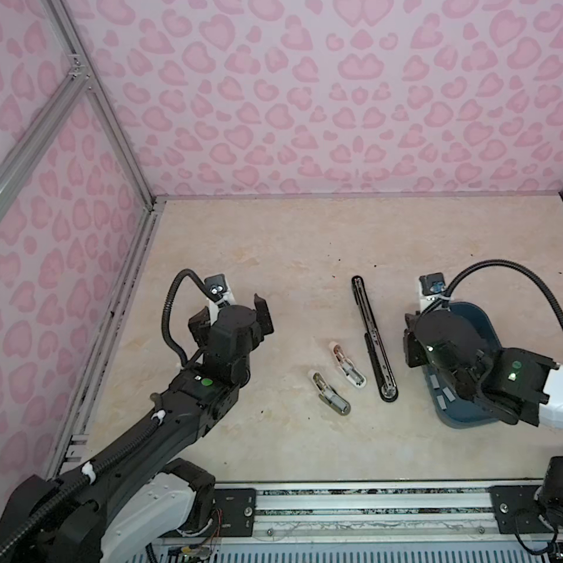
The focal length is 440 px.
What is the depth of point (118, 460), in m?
0.473
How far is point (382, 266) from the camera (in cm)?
108.9
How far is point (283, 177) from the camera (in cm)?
122.6
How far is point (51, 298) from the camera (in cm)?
87.2
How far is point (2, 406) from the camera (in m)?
0.744
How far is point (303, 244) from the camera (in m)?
1.132
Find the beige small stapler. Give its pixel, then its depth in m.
(325, 390), 0.865 m
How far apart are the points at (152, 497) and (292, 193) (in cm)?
83.5
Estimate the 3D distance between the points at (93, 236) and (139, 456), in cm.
68.9
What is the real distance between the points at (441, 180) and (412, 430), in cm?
67.7
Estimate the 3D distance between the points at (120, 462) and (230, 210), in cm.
81.0
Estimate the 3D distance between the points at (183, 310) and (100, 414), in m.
0.257
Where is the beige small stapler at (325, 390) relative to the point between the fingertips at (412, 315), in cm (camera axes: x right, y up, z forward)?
-15.8, -16.5, 8.3
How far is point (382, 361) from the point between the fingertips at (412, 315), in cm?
16.8
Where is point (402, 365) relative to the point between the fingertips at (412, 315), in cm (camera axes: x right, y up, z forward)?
0.3, -13.0, 13.7
